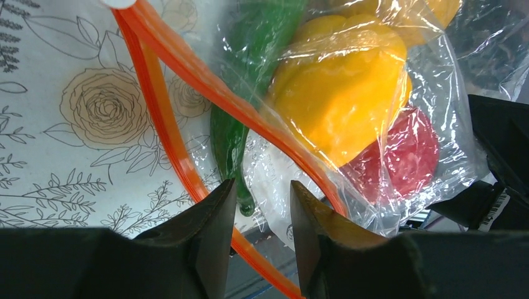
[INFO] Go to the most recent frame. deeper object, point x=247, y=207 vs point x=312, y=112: Point x=247, y=207
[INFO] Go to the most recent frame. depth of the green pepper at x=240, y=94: 14.1 cm
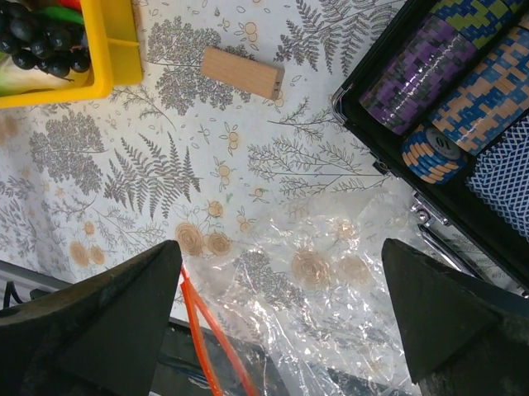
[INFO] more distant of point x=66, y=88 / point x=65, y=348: Point x=66, y=88
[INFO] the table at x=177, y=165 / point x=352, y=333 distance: 24.7 cm
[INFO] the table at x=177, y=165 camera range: 38.8 cm
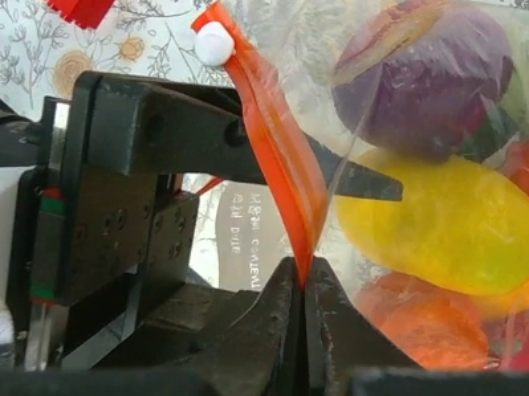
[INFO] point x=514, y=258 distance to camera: 22.2 cm
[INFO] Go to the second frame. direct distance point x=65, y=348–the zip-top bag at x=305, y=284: 29.0 cm
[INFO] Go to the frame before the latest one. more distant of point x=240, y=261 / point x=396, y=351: Point x=240, y=261
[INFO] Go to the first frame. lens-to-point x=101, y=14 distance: 11.5 cm
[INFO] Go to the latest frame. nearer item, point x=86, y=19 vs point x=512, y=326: Point x=512, y=326
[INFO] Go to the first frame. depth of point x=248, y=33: 13.9 cm
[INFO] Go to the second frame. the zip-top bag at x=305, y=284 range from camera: 34.8 cm
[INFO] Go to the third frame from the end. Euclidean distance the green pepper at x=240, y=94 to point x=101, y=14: 7.0 cm
